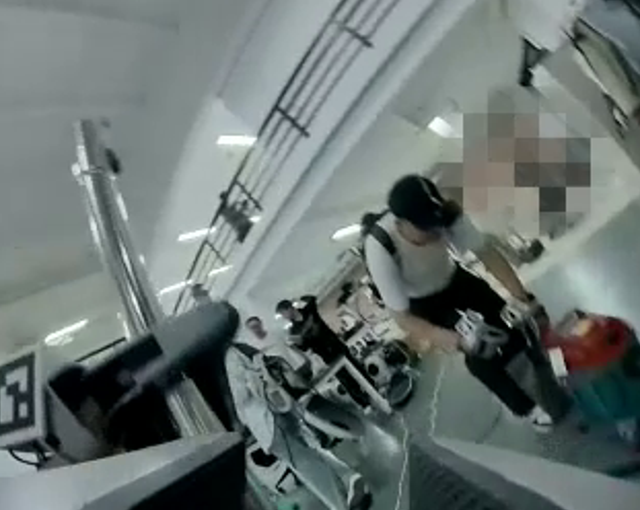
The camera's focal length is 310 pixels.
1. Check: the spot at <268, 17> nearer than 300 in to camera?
Yep
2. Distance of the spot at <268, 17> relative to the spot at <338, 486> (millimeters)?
5480 mm
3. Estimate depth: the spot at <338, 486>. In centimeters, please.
172.8 cm
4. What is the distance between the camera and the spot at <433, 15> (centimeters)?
271.0 cm
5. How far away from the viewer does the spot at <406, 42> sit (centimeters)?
292.4 cm
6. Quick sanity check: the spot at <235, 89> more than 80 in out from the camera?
Yep
